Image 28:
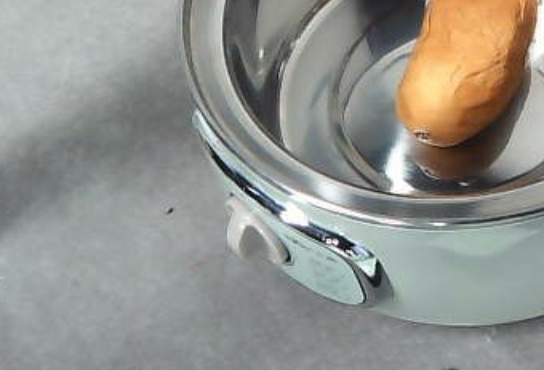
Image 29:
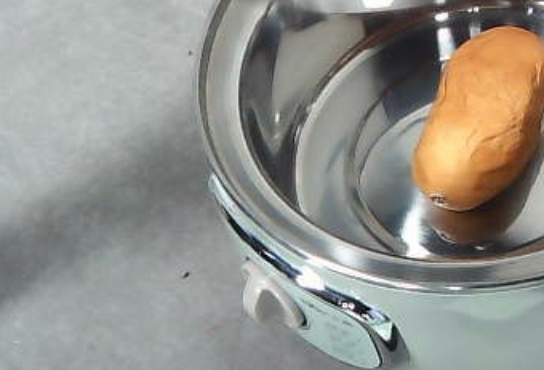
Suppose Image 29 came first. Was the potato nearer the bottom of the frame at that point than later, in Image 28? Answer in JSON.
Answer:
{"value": "yes"}
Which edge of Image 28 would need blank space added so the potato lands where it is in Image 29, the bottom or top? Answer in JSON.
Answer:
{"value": "top"}
